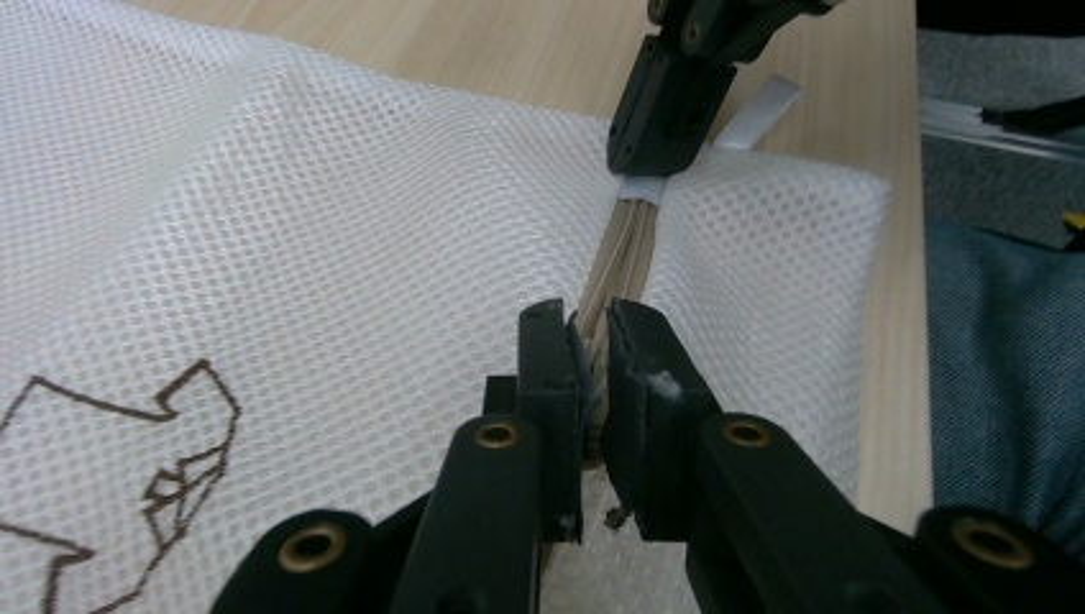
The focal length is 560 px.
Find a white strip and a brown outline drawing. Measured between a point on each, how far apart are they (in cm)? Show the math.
White strip: pixel (774, 98), depth ~ 18.3 cm
Brown outline drawing: pixel (190, 482), depth ~ 13.7 cm
Difference in the image plane ~ 19.9 cm
Depth difference = 18.3 - 13.7 = 4.6 cm
Straight-line distance = sqrt(difference in the image plane**2 + depth difference**2) = sqrt(19.9**2 + 4.6**2) = 20.4 cm
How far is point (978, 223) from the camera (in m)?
0.92
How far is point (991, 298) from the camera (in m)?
0.21
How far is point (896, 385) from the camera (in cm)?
15.1
